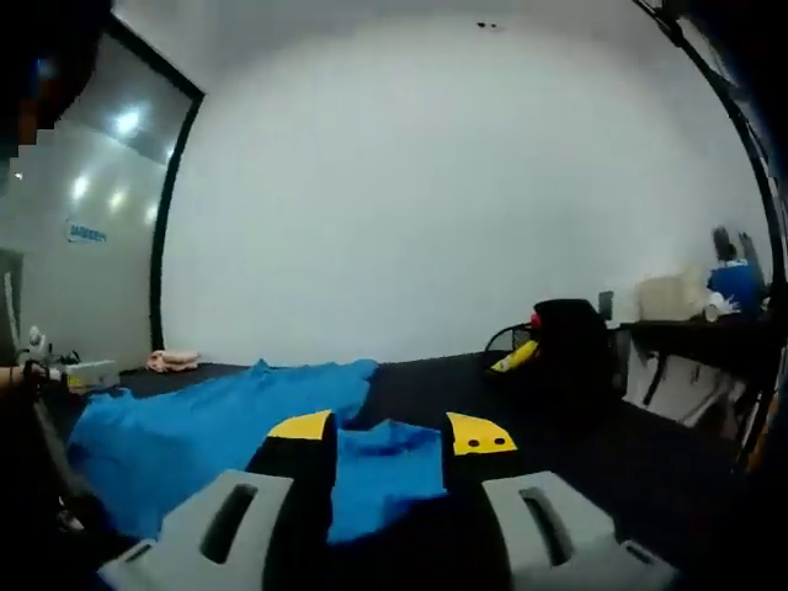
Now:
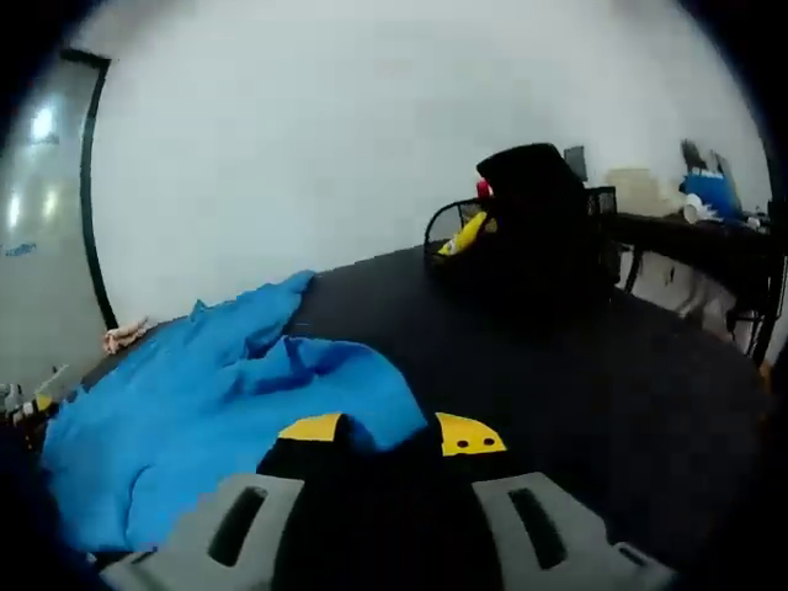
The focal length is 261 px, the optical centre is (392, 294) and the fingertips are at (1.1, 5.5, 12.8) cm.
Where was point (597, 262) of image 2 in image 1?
[611, 382]
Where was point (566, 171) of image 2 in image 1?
[595, 316]
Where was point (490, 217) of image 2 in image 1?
[539, 346]
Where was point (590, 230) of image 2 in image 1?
[603, 359]
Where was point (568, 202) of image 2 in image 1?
[590, 340]
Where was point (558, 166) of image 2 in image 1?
[587, 315]
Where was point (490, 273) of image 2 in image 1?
[531, 388]
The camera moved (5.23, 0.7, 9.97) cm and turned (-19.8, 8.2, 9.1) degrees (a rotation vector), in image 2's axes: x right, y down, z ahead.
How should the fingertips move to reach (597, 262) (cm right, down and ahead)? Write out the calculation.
Match in image 1: (611, 382)
Lens distortion: too large to triangulate
Depth by eye ≈ 17.3 cm
Right of the camera ≈ 17.8 cm
Down from the camera ≈ -2.8 cm
Offset = (right, down, depth) - fingertips = (17.8, -2.8, 17.3) - (1.1, 5.5, 12.8) = (16.7, -8.3, 4.5) cm
Would the fingertips close on that exact spot? no
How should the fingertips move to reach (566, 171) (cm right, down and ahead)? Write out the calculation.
Match in image 1: (595, 316)
Lens distortion: too large to triangulate
Depth by eye ≈ 15.6 cm
Right of the camera ≈ 13.9 cm
Down from the camera ≈ -9.8 cm
Offset = (right, down, depth) - fingertips = (13.9, -9.8, 15.6) - (1.1, 5.5, 12.8) = (12.8, -15.3, 2.8) cm
Would the fingertips close on that exact spot? no
